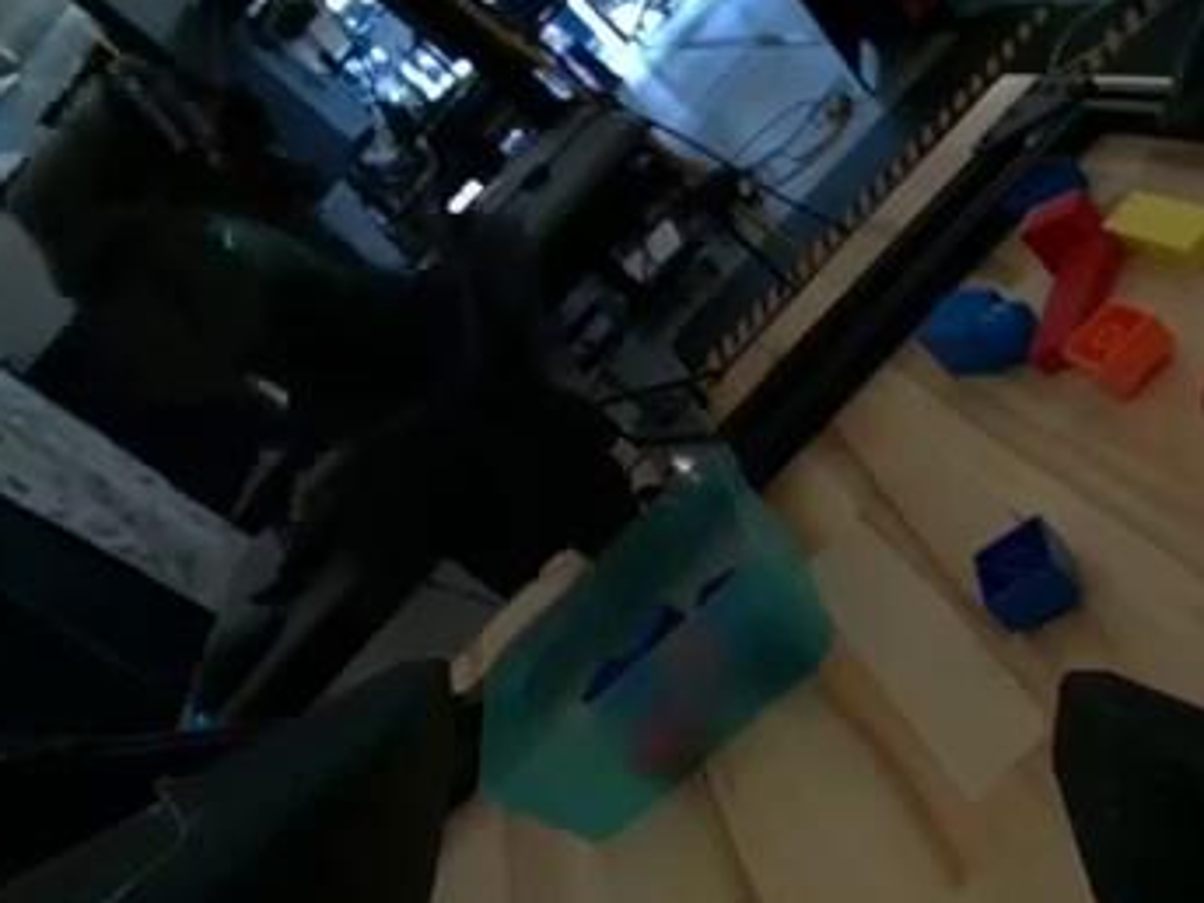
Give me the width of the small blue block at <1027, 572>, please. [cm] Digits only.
3.5
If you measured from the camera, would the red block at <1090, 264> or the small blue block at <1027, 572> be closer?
small blue block
